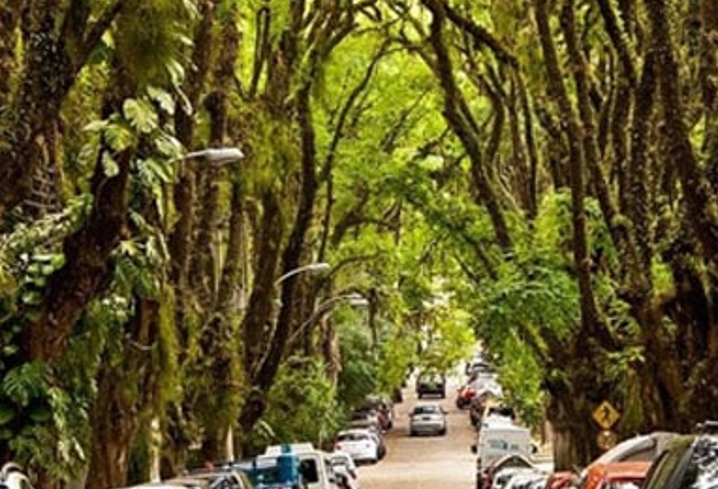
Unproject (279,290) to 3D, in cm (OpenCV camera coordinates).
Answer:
(-185, 107, 4981)

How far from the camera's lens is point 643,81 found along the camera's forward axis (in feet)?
85.0

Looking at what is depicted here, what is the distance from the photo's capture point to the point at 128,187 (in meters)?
23.7

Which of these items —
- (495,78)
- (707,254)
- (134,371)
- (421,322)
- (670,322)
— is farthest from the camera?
(421,322)

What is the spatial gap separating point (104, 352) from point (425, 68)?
807 inches

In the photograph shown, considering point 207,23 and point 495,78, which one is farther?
point 495,78

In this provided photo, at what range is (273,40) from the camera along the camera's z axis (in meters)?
39.6

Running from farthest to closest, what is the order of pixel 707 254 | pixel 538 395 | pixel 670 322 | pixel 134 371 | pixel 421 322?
pixel 421 322 > pixel 538 395 > pixel 134 371 > pixel 670 322 > pixel 707 254

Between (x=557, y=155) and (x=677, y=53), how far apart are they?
13.0 meters

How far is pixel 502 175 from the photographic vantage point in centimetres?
4467

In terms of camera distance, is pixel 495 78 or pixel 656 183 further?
pixel 495 78

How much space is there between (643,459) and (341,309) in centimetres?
5680

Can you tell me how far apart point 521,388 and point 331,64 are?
9845 mm

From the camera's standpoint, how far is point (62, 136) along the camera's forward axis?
28.2m

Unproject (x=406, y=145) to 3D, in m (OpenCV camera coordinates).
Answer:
(1.12, -2.31, 50.20)

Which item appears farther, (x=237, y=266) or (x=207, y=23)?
(x=237, y=266)

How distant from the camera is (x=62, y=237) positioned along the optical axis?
2401 cm

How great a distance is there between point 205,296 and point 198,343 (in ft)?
5.46

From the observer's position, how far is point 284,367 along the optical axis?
54.5 metres

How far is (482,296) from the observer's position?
3738 centimetres

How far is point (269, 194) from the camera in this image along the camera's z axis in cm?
4369

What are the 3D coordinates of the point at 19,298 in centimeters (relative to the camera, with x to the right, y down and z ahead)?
(-382, 60, 2418)

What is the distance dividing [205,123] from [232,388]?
26.9ft
